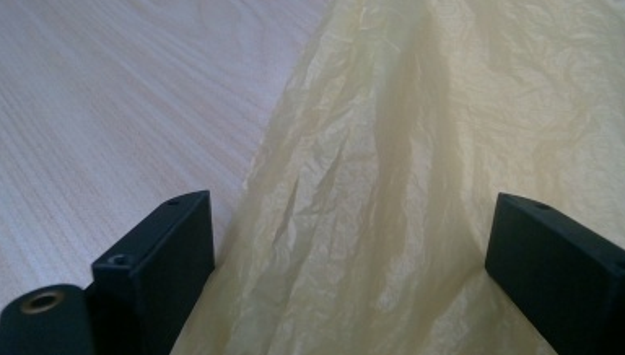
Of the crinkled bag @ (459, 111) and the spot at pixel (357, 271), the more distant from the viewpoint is the crinkled bag @ (459, 111).
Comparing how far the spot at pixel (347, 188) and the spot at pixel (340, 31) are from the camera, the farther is the spot at pixel (340, 31).
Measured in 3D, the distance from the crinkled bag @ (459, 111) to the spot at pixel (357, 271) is 0.066 m.
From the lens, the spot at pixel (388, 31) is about 0.138 m away.
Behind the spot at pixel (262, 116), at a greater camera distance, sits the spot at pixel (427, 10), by 0.024 m.
